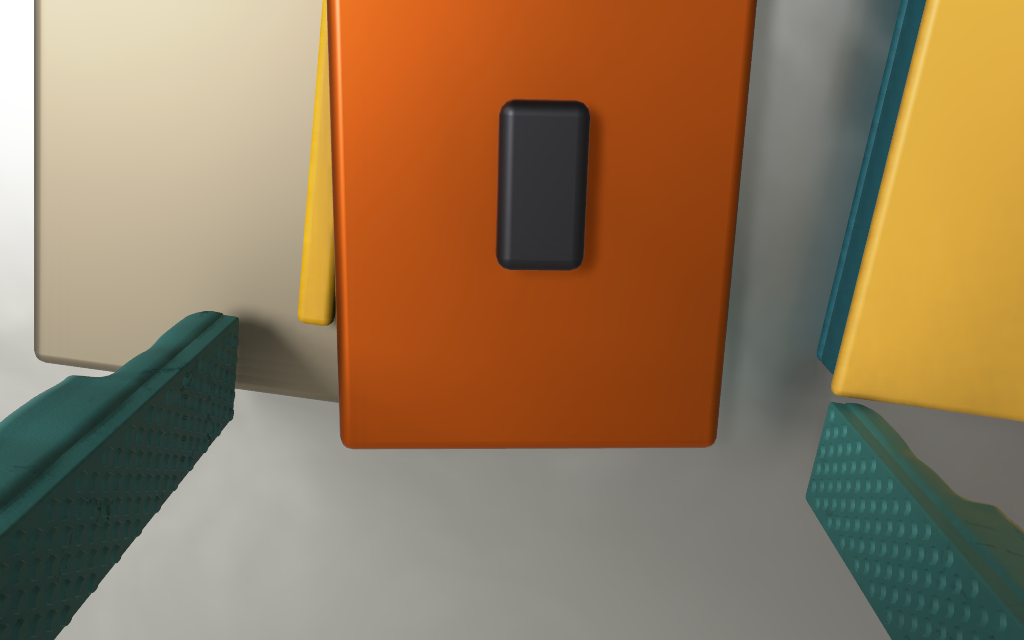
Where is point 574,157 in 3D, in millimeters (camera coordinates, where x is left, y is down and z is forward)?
(-12, -32, 183)

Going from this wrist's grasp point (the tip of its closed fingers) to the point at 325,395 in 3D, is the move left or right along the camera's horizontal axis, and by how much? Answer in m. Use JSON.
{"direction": "left", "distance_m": 0.047}

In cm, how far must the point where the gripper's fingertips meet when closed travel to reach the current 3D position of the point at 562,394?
0.8

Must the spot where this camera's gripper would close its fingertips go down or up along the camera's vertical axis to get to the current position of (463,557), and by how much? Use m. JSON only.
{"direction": "down", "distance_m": 0.041}

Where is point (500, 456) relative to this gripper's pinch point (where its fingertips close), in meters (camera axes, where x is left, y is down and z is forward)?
(0.006, 0.014, 0.023)

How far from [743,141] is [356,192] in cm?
8.0

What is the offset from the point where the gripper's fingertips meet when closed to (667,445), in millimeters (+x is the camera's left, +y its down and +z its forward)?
(-31, 9, 4)

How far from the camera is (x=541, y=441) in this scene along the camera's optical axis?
8.21 inches

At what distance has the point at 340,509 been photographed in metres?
0.23

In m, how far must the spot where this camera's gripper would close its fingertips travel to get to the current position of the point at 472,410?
0.01

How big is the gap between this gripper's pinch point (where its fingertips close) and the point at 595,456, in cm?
3.1

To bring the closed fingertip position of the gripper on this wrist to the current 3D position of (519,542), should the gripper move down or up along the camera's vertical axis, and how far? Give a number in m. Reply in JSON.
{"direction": "down", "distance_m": 0.036}

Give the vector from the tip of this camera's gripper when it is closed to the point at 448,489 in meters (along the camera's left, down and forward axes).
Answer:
(0.019, 0.022, 0.026)

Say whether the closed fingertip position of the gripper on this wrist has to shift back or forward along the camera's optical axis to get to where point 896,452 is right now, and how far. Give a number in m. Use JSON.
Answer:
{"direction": "back", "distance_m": 0.028}

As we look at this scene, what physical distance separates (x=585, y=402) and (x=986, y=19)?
10.9 centimetres

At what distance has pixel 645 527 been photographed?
0.23m

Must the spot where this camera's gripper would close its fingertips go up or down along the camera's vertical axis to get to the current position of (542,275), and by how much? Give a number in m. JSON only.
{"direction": "up", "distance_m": 0.029}

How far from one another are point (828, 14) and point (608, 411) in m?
0.10

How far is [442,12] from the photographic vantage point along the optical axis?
18.1 centimetres

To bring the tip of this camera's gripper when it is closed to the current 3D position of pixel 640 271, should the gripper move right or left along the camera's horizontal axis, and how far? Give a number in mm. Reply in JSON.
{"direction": "right", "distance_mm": 24}
